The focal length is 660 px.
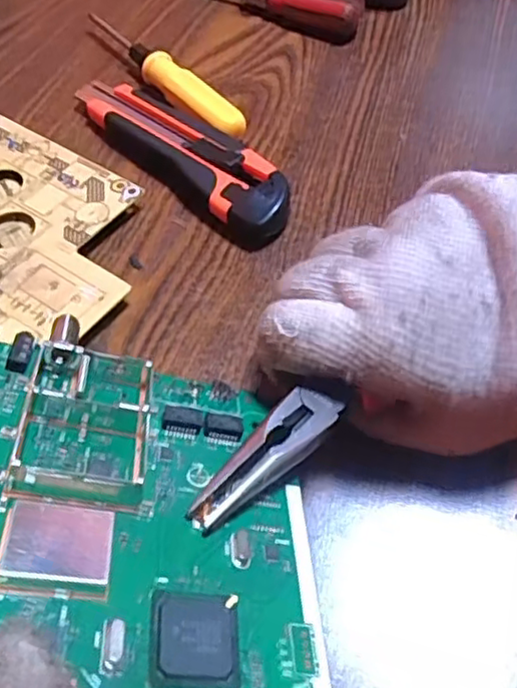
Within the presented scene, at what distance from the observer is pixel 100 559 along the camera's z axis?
0.577ft

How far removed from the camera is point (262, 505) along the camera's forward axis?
0.21m

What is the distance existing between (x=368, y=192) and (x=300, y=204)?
0.04m

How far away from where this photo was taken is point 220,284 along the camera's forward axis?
0.30 m

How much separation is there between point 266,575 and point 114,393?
0.07 metres

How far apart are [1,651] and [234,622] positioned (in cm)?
6.2

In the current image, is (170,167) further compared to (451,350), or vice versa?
(170,167)

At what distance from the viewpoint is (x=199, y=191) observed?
1.050 feet

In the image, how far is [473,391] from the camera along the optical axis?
0.684ft

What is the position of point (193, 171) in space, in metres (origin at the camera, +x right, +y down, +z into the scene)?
(-0.032, -0.086, 0.324)

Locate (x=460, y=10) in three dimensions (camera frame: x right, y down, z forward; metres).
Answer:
(0.140, -0.231, 0.442)

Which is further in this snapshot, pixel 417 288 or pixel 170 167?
pixel 170 167

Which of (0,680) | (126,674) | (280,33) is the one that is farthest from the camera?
(280,33)

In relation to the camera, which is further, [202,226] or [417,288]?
[202,226]

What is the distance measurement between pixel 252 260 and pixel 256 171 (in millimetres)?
49

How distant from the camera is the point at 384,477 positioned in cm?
24.7

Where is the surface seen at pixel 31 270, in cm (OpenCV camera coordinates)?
(-10.1, -3.3, 29.1)

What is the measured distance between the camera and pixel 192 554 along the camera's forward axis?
186mm

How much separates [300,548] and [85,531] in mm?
63

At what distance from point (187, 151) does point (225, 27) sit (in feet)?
0.51

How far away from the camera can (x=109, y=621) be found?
16.5cm

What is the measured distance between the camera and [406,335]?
8.02 inches

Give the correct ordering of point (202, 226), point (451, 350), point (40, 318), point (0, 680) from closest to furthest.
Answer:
point (0, 680) < point (451, 350) < point (40, 318) < point (202, 226)
